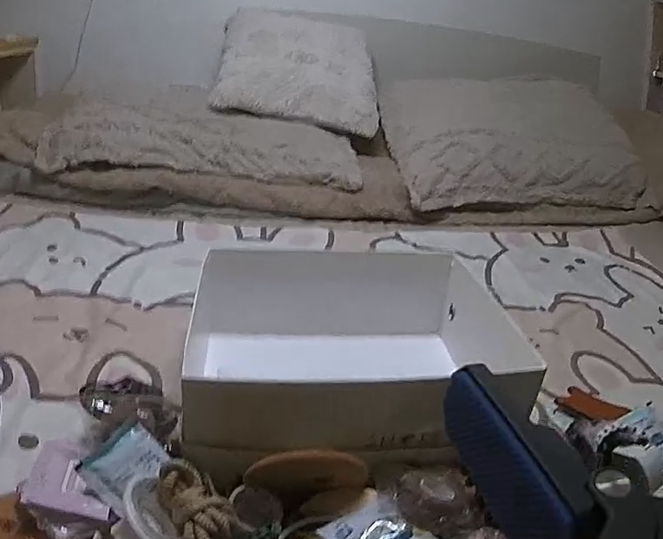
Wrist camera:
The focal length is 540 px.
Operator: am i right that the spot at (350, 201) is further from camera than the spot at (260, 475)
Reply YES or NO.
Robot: YES
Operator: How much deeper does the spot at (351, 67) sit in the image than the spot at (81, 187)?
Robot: 25.0 centimetres
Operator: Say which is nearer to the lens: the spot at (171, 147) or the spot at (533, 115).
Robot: the spot at (171, 147)
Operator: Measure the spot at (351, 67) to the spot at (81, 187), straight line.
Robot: 67.4 centimetres
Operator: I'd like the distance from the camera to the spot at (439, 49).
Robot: 139.7 centimetres
